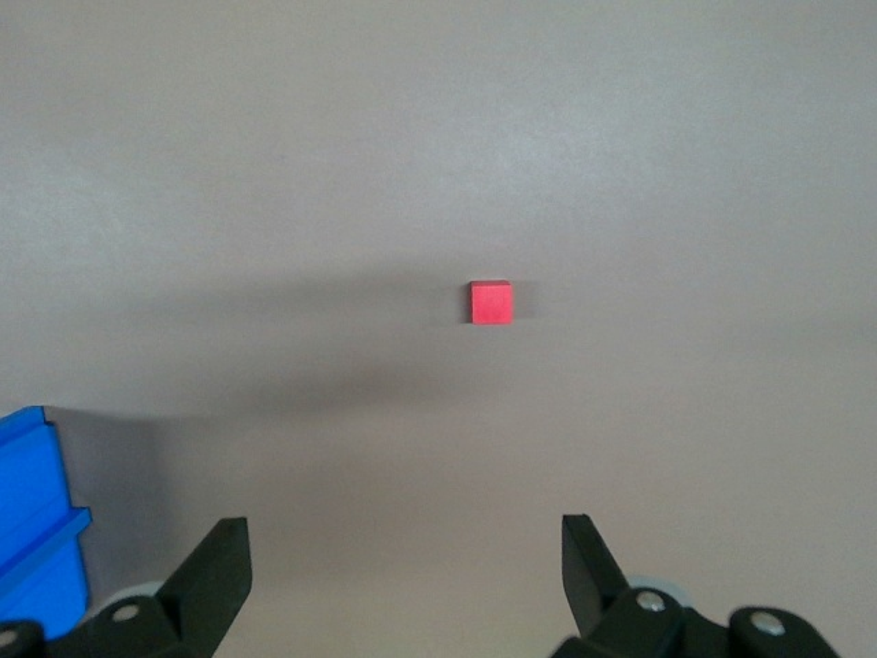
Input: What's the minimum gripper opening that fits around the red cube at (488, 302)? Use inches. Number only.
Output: 1.5
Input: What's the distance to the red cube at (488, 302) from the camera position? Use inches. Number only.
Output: 18.7
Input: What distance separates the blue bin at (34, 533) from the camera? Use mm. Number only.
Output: 508
